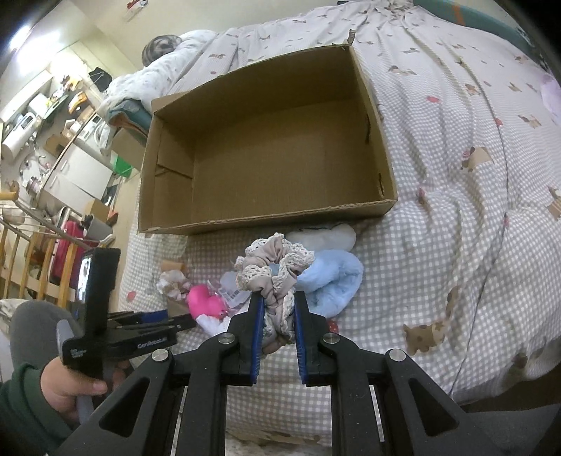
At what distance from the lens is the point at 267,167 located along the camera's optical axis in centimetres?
28.1

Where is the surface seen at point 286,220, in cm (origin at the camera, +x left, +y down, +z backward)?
(-0.7, -2.0, -19.3)

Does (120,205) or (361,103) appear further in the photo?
(120,205)

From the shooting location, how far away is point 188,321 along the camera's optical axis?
23.3 centimetres

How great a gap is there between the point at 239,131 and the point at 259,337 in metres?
0.313

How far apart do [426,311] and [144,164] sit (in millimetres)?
363

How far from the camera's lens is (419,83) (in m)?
0.250

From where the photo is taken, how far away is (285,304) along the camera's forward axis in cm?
10.7

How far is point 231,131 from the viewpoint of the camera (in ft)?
1.012

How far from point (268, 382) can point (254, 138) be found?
316mm

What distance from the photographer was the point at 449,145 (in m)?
0.200

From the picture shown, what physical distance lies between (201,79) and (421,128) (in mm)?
681

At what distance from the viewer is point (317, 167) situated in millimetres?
257

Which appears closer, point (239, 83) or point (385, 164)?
point (385, 164)

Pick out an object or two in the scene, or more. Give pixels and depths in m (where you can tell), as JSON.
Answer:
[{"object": "beige lace-edged scrunchie", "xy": [274, 270]}, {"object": "light blue plush", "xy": [333, 281], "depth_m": 0.172}, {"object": "white plush", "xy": [326, 237], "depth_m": 0.177}, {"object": "open cardboard box", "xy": [267, 154], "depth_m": 0.283}]

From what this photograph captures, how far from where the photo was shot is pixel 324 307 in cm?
17.0

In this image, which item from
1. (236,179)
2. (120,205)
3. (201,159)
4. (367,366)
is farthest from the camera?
(120,205)

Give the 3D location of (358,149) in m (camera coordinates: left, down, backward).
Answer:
(-0.100, -0.117, -0.239)
